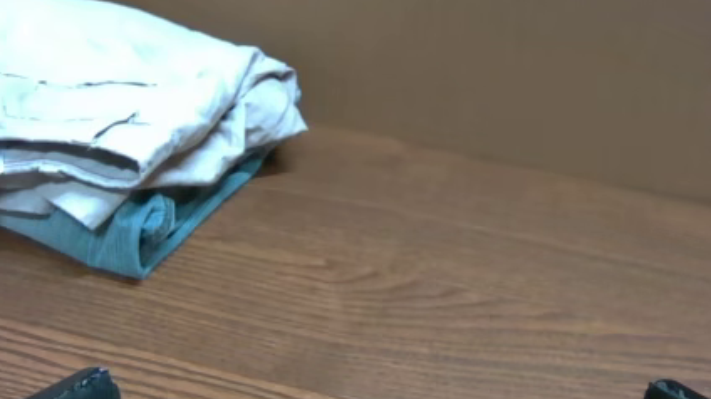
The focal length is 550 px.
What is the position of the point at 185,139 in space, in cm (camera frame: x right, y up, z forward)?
(-11.3, 4.0, 37.1)

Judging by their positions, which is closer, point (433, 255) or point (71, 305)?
point (71, 305)

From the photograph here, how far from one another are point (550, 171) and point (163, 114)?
41.8cm

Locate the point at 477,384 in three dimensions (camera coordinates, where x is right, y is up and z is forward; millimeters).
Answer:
(72, -110, 318)

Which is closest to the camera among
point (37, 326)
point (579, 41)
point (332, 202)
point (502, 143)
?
point (37, 326)

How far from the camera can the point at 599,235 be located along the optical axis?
1.610 feet

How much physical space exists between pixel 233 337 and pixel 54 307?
0.358ft

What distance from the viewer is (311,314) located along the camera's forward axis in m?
0.355

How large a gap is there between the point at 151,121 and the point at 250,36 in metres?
0.265

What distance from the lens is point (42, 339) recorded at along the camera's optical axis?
1.018 feet

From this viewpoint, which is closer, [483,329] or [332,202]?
[483,329]

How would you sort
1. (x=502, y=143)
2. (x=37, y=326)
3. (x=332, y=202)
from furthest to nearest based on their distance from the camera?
(x=502, y=143) → (x=332, y=202) → (x=37, y=326)

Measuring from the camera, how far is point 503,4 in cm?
52.0

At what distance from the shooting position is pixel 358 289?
38.3 centimetres

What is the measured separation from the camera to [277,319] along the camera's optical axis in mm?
347

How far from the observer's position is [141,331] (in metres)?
0.325

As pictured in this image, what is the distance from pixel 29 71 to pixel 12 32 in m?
0.045

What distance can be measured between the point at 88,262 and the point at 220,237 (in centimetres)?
9.2

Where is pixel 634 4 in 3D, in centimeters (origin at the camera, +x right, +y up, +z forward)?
(26.1, 18.3, 49.6)

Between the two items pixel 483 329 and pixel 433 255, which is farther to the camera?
pixel 433 255

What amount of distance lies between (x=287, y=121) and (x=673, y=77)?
1.250ft

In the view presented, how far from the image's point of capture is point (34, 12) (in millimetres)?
455

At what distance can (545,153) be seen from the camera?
1.945 ft
